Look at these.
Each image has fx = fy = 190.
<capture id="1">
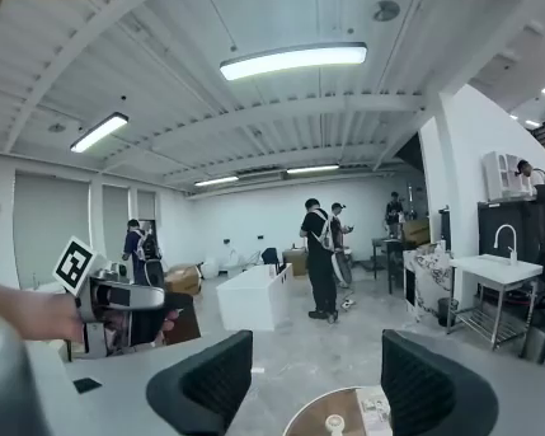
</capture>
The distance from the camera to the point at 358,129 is 315 centimetres.
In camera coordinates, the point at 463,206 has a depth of 140 centimetres.
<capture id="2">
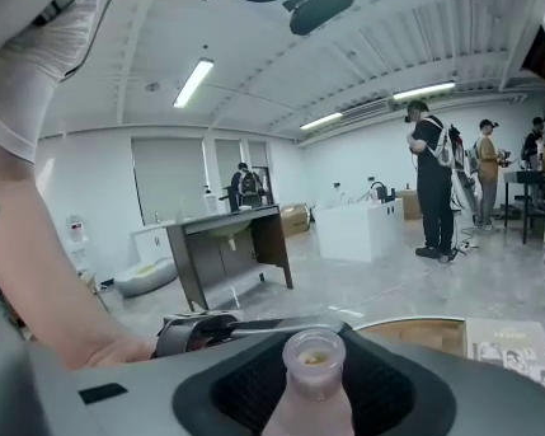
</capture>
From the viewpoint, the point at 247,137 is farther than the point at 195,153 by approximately 79 centimetres.
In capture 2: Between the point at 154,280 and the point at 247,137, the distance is 418 centimetres.
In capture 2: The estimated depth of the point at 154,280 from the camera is 238 centimetres.
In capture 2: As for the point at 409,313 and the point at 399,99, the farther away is the point at 399,99.
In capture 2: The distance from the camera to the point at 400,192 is 377 centimetres.
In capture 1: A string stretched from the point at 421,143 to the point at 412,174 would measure 274 centimetres.
